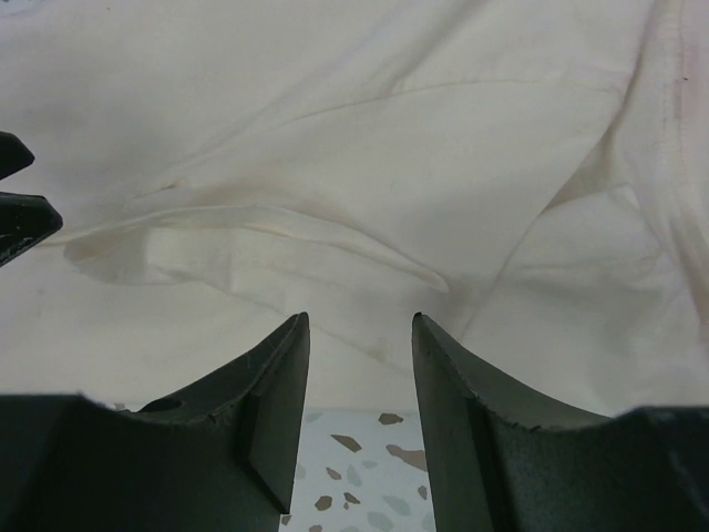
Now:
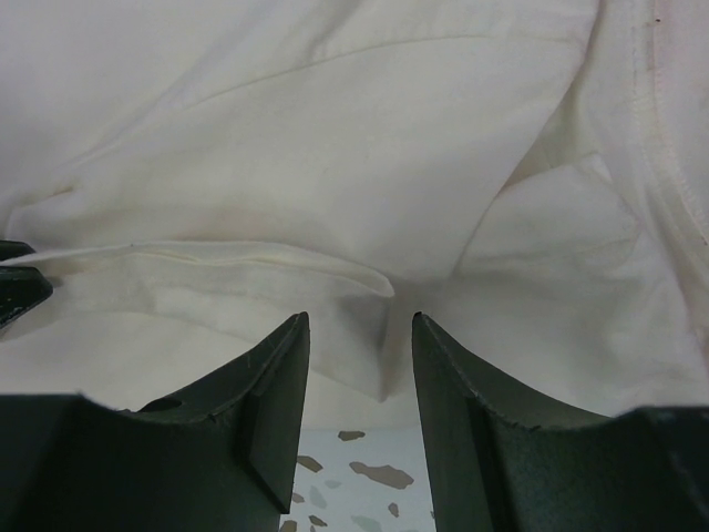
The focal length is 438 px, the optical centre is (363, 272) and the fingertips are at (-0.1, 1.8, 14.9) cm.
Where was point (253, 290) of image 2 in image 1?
[327, 276]
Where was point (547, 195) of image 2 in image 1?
[583, 216]
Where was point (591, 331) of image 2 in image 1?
[613, 335]
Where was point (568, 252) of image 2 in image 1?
[598, 264]
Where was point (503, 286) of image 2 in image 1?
[539, 292]
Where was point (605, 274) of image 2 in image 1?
[629, 285]
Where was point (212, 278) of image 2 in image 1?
[290, 260]
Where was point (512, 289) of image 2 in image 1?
[547, 295]
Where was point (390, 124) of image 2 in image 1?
[453, 149]
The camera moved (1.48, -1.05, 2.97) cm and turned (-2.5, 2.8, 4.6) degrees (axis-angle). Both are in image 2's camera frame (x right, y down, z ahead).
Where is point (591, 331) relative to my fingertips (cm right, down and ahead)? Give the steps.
Same point in image 1: (613, 335)
Lens distortion: small
With the camera's turn undone = (613, 335) rotated by (2.5, -2.8, -4.6) degrees = (588, 295)
Parallax in y = 295 - 331 = -36 px
Pixels from centre = 295 - 272 = 23 px
Depth = (focal length * move down - pixels from centre * move ahead) / parallax = (438 * (-1.05) - 23 * 2.97) / (-36) = (-459.9 - 68.31) / (-36) = -528.21 / (-36) = 14.7 cm
Right of the camera = (x - centre x) * depth / focal length = (591 - 363) * 14.7 / 438 = 7.7 cm
Down from the camera = (y - centre y) * depth / focal length = (331 - 272) * 14.7 / 438 = 2.0 cm
From the fingertips = (right, down, depth) - fingertips = (7.7, 2.0, 14.7) - (-0.1, 1.8, 14.9) = (7.8, 0.2, -0.2) cm
If I closed now, would that point be between the fingertips? no
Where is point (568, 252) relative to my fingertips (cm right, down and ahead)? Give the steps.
Same point in image 1: (598, 264)
Lens distortion: small
With the camera's turn undone = (598, 264) rotated by (2.5, -2.8, -4.6) degrees = (570, 228)
Parallax in y = 228 - 252 = -24 px
Pixels from centre = 228 - 272 = -44 px
Depth = (focal length * move down - pixels from centre * move ahead) / parallax = (438 * (-1.05) - (-44) * 2.97) / (-24) = (-459.9 - (-130.68)) / (-24) = -329.22 / (-24) = 13.7 cm
Right of the camera = (x - centre x) * depth / focal length = (568 - 363) * 13.7 / 438 = 6.4 cm
Down from the camera = (y - centre y) * depth / focal length = (252 - 272) * 13.7 / 438 = -0.6 cm
From the fingertips = (right, down, depth) - fingertips = (6.4, -0.6, 13.7) - (-0.1, 1.8, 14.9) = (6.5, -2.4, -1.2) cm
If I closed now, would that point be between the fingertips? no
